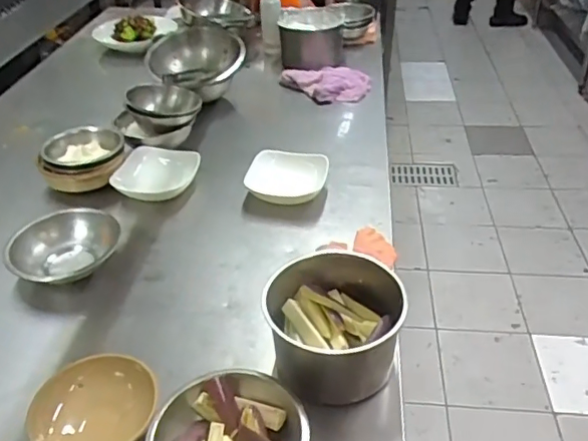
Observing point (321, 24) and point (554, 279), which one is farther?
point (554, 279)

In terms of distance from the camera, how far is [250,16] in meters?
1.816

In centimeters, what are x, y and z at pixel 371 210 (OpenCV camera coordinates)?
(14.5, -1.8, 104.3)

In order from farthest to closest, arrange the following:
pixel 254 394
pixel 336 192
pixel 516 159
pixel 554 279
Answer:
pixel 516 159 > pixel 554 279 > pixel 336 192 > pixel 254 394

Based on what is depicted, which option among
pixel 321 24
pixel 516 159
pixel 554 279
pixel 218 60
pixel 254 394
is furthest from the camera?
pixel 516 159

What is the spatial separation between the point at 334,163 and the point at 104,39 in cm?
104.8

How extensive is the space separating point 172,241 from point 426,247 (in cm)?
138.4

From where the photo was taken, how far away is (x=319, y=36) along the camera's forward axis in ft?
5.107

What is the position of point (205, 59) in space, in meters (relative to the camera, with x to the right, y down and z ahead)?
(-0.238, -0.432, 1.502)

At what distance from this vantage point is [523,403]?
161.2cm

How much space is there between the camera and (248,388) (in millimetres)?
688

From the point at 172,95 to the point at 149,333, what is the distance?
61.9cm

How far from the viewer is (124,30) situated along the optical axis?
1.802 metres

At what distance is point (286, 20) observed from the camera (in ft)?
5.553

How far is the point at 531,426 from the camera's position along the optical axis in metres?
1.562

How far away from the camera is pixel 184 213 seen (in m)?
1.036

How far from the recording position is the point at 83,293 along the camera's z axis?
0.895 metres

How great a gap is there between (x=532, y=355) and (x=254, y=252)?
118.6 cm

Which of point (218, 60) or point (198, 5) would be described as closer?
point (218, 60)

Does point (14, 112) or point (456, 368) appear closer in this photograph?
point (14, 112)

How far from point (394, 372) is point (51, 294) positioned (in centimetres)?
53.6

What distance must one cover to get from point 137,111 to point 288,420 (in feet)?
2.408

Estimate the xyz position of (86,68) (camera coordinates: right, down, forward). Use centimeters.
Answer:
(-64.1, -47.0, 173.1)
